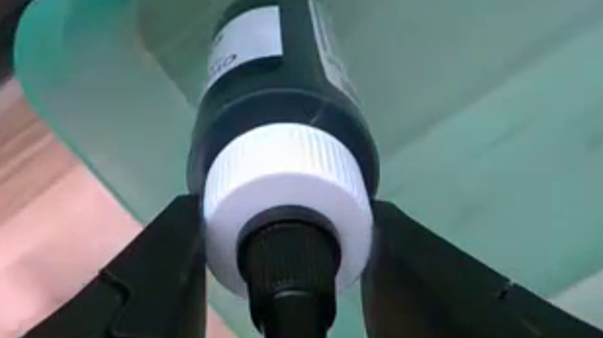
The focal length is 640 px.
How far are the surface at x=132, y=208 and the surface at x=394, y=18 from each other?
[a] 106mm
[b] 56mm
a
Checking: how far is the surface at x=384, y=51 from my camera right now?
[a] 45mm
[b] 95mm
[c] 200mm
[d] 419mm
c
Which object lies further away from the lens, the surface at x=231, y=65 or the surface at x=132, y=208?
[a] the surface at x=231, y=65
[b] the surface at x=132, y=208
b
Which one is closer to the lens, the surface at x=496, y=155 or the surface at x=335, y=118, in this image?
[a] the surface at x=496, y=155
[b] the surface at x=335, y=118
b
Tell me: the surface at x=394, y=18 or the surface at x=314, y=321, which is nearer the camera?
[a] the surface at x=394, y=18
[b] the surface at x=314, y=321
b
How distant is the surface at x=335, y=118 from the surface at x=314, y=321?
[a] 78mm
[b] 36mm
b
